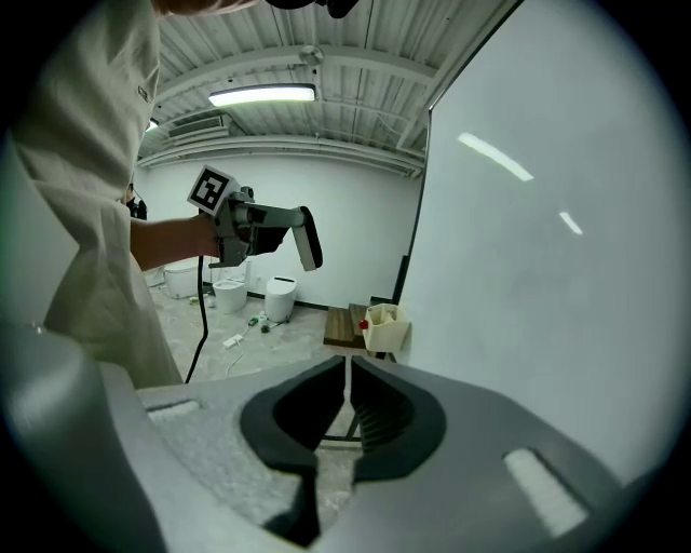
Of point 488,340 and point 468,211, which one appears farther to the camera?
point 468,211

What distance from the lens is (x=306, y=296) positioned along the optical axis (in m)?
2.672

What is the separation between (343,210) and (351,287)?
1.261 meters

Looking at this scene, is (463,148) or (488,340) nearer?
(488,340)

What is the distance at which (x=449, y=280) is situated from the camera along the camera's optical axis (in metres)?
0.285

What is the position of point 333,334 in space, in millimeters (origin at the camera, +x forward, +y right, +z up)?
(1871, -163, -699)

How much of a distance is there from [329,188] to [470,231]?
251.8 centimetres

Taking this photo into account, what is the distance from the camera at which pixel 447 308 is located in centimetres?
27.5

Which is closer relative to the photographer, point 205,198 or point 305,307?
point 205,198

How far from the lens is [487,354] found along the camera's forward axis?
0.166 m

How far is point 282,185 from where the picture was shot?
228.1cm

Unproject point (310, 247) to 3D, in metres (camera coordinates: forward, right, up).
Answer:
(0.254, -0.058, 0.045)

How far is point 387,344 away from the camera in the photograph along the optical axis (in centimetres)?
41.2

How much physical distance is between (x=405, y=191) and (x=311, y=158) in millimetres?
1619

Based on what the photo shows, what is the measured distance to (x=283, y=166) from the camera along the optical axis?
222.3cm

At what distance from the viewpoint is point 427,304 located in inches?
13.70

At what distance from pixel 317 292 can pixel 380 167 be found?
90.32 inches
